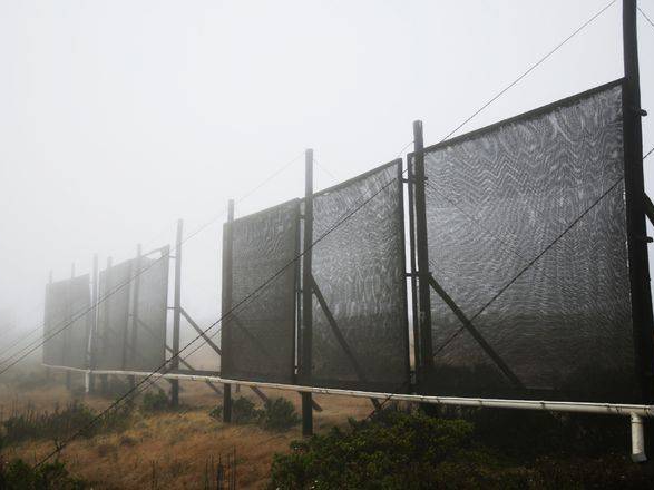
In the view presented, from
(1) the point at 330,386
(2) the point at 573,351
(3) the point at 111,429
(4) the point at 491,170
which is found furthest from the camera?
(3) the point at 111,429

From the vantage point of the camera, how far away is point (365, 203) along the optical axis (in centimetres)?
692

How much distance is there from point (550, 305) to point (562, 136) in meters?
1.79

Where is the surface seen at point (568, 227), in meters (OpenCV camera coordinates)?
(2.46, -0.18, 4.66)

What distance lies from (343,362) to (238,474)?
221 cm

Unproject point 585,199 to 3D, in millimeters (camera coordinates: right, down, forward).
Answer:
(2591, -452, 4585)

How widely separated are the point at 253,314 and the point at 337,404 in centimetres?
404

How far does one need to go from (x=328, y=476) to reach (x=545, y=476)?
2.16 meters

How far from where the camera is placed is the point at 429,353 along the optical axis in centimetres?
575

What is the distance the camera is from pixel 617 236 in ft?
14.2

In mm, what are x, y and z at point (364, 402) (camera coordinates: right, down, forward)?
(974, 4073, 11634)

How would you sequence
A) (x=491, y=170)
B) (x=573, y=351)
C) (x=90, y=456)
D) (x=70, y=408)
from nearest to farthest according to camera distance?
(x=573, y=351)
(x=491, y=170)
(x=90, y=456)
(x=70, y=408)

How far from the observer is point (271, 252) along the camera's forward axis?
359 inches

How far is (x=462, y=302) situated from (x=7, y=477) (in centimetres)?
655

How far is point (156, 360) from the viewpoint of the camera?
13.7 m

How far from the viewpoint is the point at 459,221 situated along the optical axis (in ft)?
18.5

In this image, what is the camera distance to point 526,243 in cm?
499

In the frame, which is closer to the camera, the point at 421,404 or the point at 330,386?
the point at 421,404

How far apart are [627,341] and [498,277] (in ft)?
4.53

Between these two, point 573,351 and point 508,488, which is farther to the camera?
point 573,351

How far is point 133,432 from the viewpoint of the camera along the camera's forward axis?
1026cm

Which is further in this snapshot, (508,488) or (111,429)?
(111,429)
